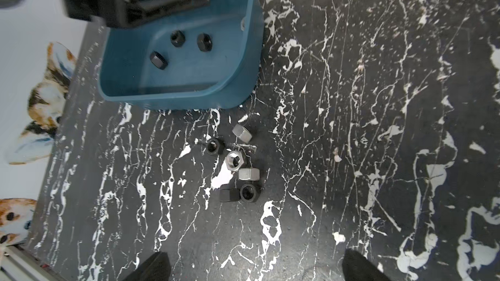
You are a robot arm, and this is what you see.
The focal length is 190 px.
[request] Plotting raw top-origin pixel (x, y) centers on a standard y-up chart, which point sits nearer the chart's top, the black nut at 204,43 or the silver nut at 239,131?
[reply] the silver nut
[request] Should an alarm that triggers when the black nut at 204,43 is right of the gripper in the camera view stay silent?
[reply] yes
